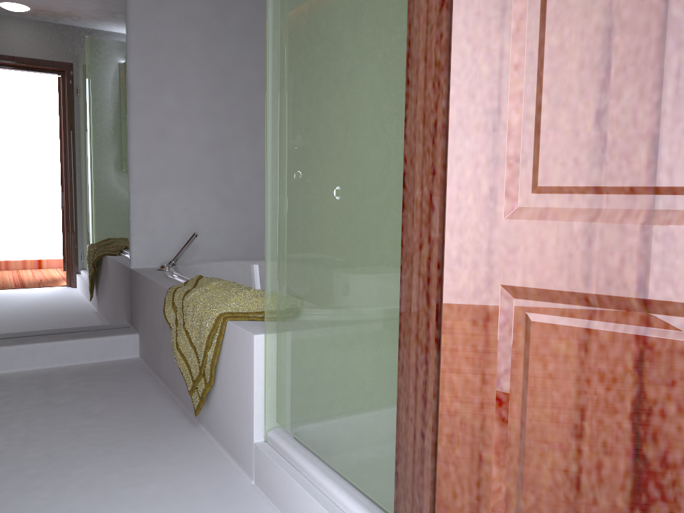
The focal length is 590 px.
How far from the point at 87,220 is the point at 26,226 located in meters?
0.29

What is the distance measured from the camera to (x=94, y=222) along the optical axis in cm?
311

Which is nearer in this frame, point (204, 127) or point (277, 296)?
point (277, 296)

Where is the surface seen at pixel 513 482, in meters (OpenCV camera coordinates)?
(0.24, 0.32, 0.83)

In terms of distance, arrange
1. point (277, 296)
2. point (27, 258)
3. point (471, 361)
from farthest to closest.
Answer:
point (27, 258) > point (277, 296) > point (471, 361)

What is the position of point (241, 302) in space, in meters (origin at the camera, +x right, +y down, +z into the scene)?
(-0.34, 0.16, 2.02)

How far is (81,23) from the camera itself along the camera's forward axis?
2.99m

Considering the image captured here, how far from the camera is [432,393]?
92 cm

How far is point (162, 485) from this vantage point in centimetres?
174

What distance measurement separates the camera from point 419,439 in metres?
0.95

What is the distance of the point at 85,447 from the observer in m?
2.00

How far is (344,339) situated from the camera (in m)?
1.40

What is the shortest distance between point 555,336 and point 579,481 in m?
0.19

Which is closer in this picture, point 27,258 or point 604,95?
point 604,95

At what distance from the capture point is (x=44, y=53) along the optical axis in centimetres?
292

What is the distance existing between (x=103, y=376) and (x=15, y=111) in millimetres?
1351

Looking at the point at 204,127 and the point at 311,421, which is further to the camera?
the point at 204,127

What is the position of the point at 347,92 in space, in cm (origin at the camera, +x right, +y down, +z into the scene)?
(1, -37, 135)

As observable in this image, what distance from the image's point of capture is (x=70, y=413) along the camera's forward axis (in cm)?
231

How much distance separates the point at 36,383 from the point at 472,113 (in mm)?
2534

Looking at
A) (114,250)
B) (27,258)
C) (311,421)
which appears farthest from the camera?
(114,250)

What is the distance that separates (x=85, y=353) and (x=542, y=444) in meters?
2.71

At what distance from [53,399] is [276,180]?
4.94ft
